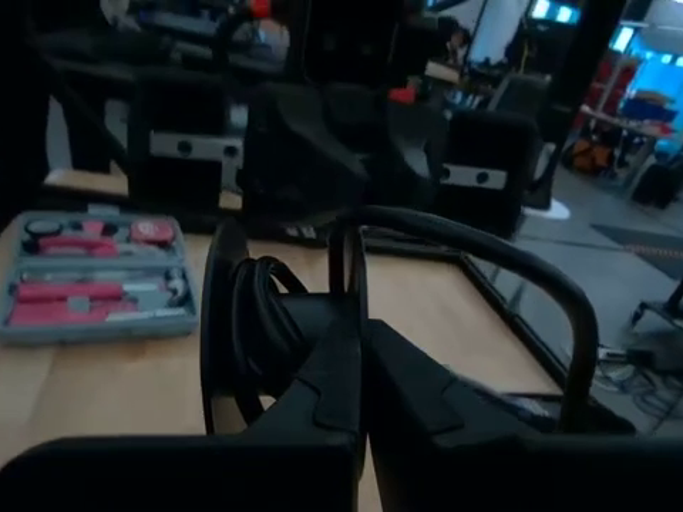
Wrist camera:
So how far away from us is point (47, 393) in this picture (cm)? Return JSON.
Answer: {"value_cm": 39.8}
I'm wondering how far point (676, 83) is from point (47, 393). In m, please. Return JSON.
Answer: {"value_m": 6.047}
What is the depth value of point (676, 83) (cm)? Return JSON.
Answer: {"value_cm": 483.3}
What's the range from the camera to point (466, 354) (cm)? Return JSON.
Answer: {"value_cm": 63.2}
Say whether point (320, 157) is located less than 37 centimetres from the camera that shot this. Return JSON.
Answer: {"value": true}
